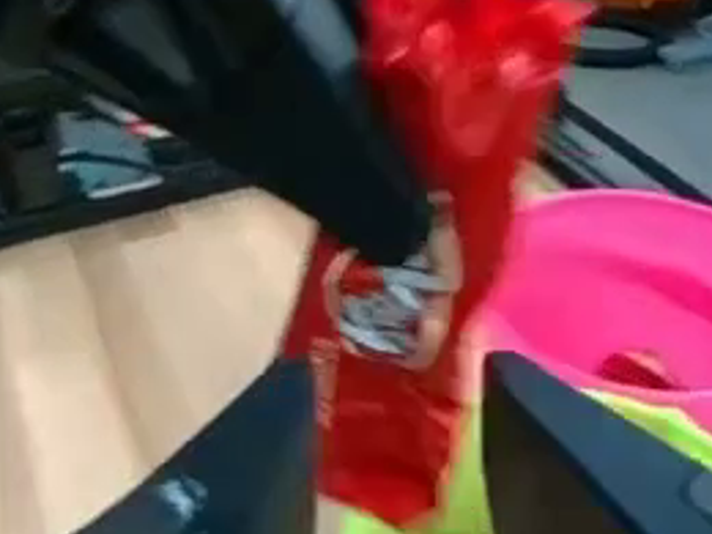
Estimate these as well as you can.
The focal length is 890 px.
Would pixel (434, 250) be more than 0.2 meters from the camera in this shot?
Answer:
no
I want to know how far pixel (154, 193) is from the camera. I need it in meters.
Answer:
0.649 meters
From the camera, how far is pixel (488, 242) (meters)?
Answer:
0.135 meters
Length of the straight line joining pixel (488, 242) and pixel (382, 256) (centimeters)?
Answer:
1.6 centimeters
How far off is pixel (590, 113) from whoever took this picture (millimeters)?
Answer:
2646 millimeters
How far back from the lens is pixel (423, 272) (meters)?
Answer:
0.138 meters
